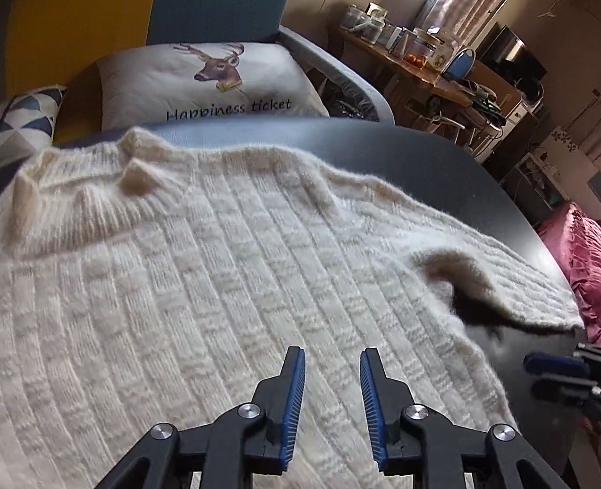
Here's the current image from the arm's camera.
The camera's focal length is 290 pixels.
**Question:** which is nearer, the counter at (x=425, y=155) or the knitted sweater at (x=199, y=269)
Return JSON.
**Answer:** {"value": "knitted sweater"}

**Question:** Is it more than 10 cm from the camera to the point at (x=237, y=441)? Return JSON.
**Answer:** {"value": false}

